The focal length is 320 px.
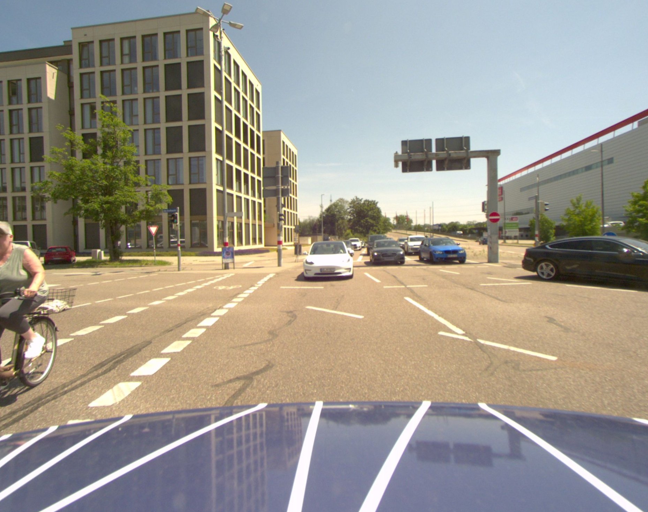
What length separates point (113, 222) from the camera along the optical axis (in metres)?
23.5

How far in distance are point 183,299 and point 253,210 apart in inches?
1536

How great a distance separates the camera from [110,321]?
6.85 meters

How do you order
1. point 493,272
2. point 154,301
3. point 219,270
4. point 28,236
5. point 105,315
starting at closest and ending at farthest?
point 105,315 < point 154,301 < point 493,272 < point 219,270 < point 28,236

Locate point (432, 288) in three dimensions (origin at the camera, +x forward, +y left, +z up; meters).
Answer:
(9.92, -3.34, -0.98)

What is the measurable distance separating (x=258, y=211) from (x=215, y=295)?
40.0 m

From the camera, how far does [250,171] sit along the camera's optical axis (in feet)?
147

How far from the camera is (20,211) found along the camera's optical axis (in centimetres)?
3822

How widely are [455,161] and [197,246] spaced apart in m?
28.3

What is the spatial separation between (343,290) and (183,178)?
31656mm

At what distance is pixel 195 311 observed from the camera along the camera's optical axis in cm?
755

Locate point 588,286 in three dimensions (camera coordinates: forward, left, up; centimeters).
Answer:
(973, -795, -90)

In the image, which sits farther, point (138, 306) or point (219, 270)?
point (219, 270)

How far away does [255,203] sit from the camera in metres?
47.8

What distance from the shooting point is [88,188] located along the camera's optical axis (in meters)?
22.1

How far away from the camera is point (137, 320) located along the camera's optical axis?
677 centimetres

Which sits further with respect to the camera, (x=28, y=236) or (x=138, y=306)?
(x=28, y=236)

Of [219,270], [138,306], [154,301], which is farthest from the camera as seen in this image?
[219,270]

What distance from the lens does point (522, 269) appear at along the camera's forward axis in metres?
10.8

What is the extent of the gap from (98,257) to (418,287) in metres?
28.6

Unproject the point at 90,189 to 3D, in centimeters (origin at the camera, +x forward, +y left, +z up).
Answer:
(2197, 1646, 468)

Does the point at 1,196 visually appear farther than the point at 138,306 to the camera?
Yes

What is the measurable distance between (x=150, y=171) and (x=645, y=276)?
41766 millimetres
